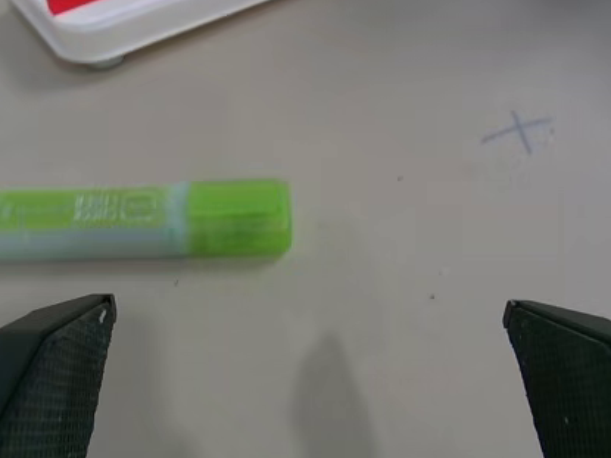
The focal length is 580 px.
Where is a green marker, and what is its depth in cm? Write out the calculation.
Pixel: (187, 217)
Edges: (118, 188), (119, 256)
Size in the image = √((119 − 118)² + (256 − 188)²) = 68 px
Actual size ≈ 2.0 cm
Distance from the camera = focal length × actual size ÷ size in the image = 580 × 2.0 ÷ 68 = 17.1 cm
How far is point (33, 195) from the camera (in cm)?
17.6
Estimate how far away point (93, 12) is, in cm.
22.6
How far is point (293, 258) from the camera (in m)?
0.185
